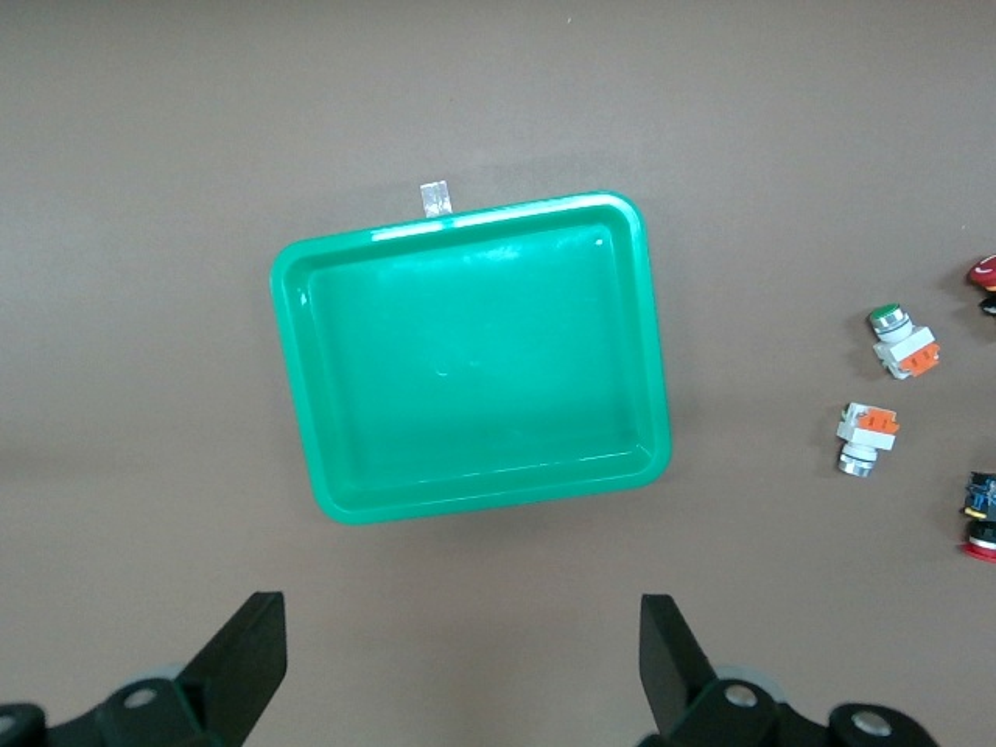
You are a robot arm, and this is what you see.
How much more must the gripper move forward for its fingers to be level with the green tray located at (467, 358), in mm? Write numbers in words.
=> four hundred seven millimetres
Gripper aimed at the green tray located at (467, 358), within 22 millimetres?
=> nope
